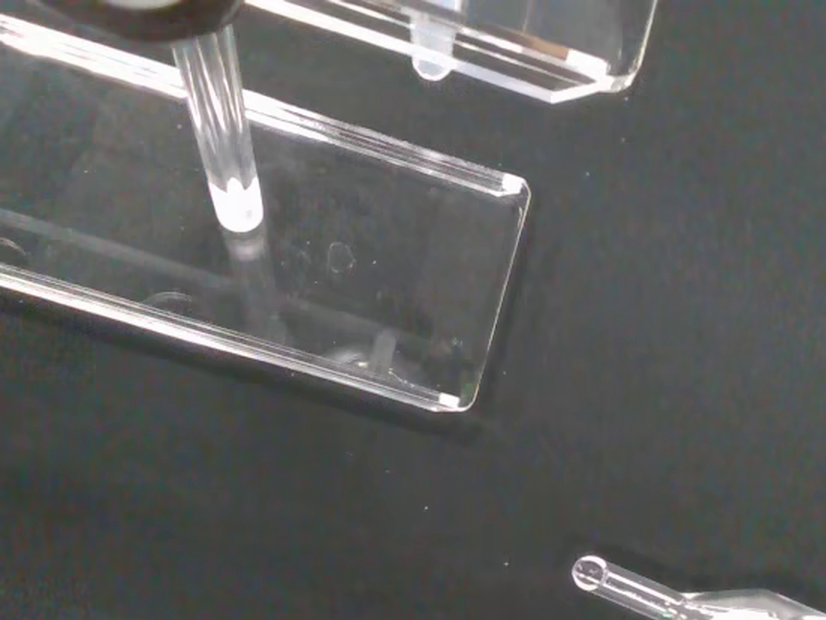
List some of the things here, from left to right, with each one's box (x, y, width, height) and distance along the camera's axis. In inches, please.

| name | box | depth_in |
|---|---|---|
| clear plastic tray | [0, 15, 530, 397] | 13.3 |
| clear glass tube | [172, 25, 91, 207] | 9.7 |
| clear plastic tray | [247, 0, 411, 103] | 6.2 |

